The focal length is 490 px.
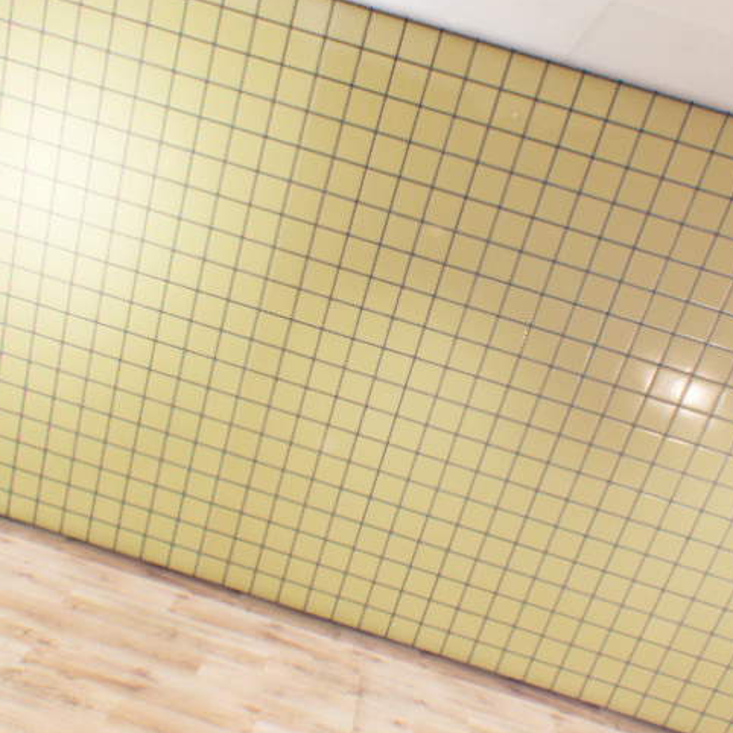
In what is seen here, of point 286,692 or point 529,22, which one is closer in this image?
point 529,22

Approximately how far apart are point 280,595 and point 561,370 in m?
2.86

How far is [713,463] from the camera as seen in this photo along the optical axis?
3.42m

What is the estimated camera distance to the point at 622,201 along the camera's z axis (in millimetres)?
3002

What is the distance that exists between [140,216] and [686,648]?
5213mm

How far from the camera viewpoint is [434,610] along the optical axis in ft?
13.3

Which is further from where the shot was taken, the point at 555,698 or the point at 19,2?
the point at 555,698

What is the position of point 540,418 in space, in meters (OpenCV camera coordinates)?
(1.26, 0.36, 3.49)

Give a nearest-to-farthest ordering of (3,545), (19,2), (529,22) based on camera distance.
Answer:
(529,22), (19,2), (3,545)

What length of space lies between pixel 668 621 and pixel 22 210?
5694 mm

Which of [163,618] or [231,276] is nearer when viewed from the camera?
[231,276]

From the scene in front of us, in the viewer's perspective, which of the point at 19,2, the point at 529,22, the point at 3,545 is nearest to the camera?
the point at 529,22

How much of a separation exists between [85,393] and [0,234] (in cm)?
130

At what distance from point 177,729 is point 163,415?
195cm

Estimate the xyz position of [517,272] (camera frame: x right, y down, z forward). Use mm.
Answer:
(1035, -647, 3217)

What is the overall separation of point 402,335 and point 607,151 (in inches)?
70.8

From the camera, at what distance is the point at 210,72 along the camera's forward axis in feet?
10.2

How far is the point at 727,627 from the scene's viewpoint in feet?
12.4

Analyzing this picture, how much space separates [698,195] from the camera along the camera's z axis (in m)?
2.93

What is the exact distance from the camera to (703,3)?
181 cm

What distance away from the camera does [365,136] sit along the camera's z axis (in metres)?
3.09

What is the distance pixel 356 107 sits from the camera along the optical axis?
3.04m

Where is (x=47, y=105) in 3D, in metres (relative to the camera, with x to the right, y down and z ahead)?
(-2.18, -1.80, 3.30)
